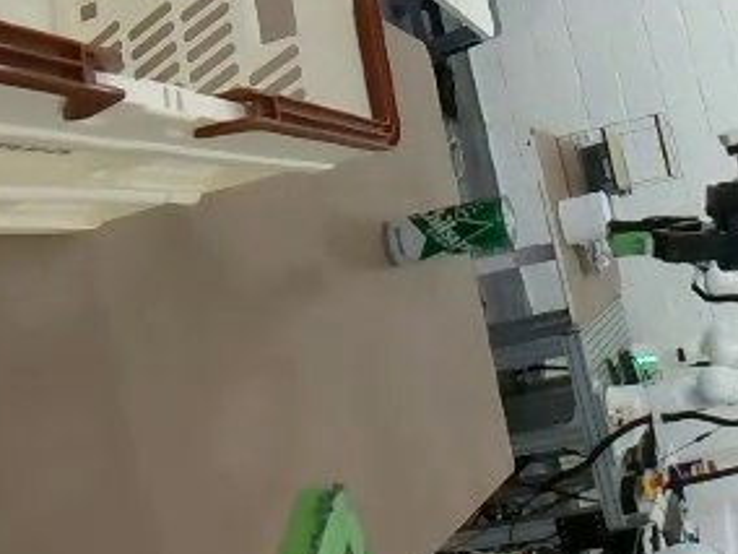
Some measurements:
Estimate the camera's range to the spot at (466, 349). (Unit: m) 1.155 meters
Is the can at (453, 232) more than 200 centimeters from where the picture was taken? No
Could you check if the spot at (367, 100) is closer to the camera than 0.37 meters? No
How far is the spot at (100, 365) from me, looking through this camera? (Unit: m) 0.536 meters
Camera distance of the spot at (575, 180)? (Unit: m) 2.830 meters
